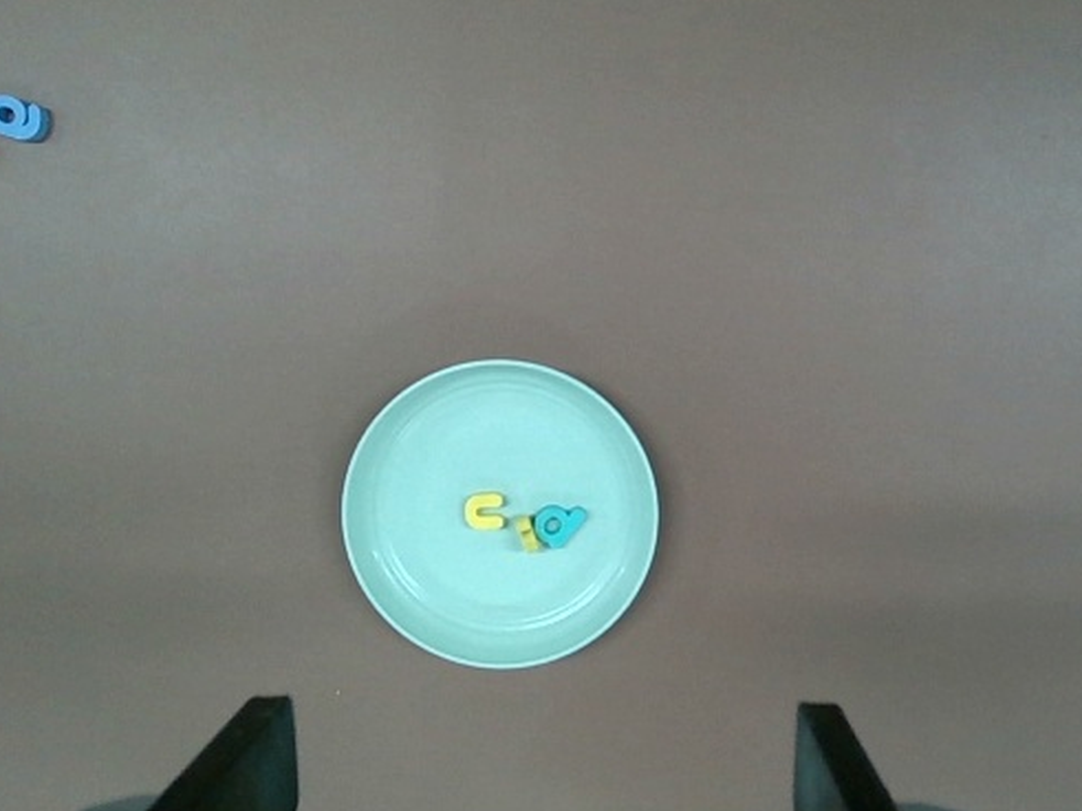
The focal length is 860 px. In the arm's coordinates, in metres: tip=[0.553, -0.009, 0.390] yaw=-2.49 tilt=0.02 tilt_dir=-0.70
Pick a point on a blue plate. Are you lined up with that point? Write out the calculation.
Blue plate: pixel (507, 428)
Spot straight below the gripper: (589, 447)
Error right in the image ≈ -0.052 m
Error up in the image ≈ 0.012 m
Image right, in the arm's axes = (cos(yaw), sin(yaw)) = (cos(-2.49), sin(-2.49)) = (-0.795, -0.606)
Image up, in the arm's axes = (-sin(yaw), cos(yaw)) = (0.606, -0.795)
Move = error right × image right + error up × image up = -0.052 × (-0.795, -0.606) + 0.012 × (0.606, -0.795) = (0.049, 0.022) m
Target = tip + move = (0.553, -0.009) + (0.049, 0.022) = (0.602, 0.013) m
Distance to move = √(0.049² + 0.022²) = 0.054 m
Lined up (within 0.02 m)? 0.054 ≥ 0.02, so no
